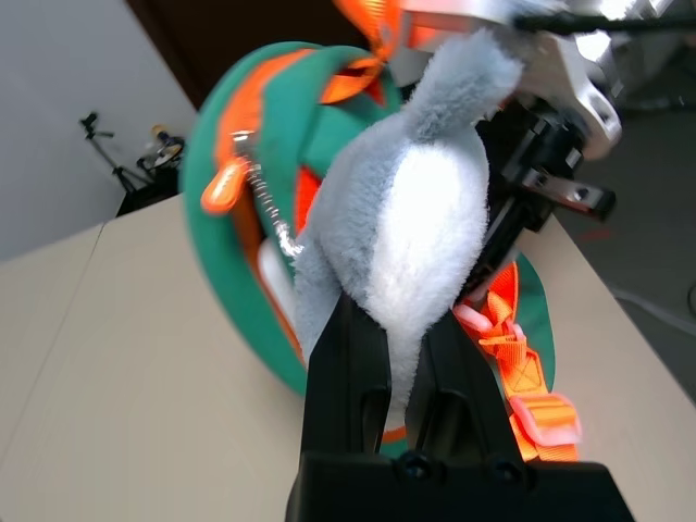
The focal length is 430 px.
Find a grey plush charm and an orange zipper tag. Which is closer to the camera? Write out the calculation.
Grey plush charm: at (393, 236), depth ≈ 10.1 cm
Orange zipper tag: at (221, 195), depth ≈ 18.4 cm
Compare the depths: 10.1 < 18.4
Closer to the camera: grey plush charm
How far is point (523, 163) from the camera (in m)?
0.229
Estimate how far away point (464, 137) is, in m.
0.100
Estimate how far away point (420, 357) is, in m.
0.098
